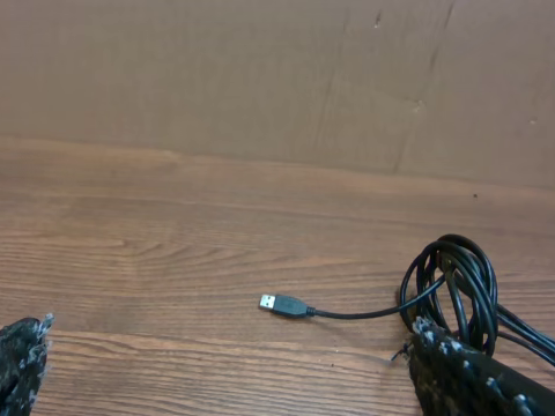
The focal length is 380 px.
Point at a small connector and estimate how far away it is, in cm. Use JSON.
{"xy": [287, 306], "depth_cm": 32.8}
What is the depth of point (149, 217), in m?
0.441
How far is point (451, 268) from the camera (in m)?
0.294
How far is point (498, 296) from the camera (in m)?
0.383
